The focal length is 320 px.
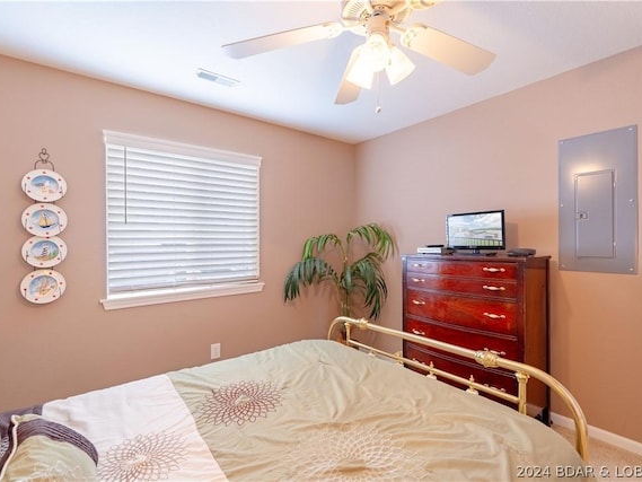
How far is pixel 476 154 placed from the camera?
9.21 feet

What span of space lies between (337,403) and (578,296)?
6.51 feet

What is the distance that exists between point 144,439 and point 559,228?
2748 millimetres

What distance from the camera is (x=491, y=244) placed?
242 centimetres

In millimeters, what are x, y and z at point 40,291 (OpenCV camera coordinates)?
(-1878, 340, 2209)

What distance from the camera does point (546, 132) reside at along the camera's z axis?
2386 millimetres

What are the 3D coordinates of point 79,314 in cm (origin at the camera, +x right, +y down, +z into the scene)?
(-173, 53, 236)

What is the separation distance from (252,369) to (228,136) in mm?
2175

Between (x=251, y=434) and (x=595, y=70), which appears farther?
(x=595, y=70)

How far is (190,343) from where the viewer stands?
283 cm

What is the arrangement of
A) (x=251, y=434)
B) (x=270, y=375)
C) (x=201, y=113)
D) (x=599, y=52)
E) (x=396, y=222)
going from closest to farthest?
(x=251, y=434) → (x=270, y=375) → (x=599, y=52) → (x=201, y=113) → (x=396, y=222)

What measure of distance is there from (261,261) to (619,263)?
282cm

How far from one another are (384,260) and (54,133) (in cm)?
307

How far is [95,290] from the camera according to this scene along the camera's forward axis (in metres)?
2.43

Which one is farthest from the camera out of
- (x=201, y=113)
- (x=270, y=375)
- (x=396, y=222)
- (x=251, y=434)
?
(x=396, y=222)

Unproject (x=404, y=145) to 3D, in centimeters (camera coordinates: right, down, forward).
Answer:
(90, -102, 343)

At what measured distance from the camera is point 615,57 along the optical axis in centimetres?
206

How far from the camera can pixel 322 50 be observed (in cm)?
203

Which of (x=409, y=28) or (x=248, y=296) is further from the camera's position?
(x=248, y=296)

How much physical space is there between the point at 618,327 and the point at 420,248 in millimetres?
1386

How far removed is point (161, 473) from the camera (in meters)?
0.98

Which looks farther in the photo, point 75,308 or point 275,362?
point 75,308

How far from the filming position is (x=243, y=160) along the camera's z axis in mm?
3128
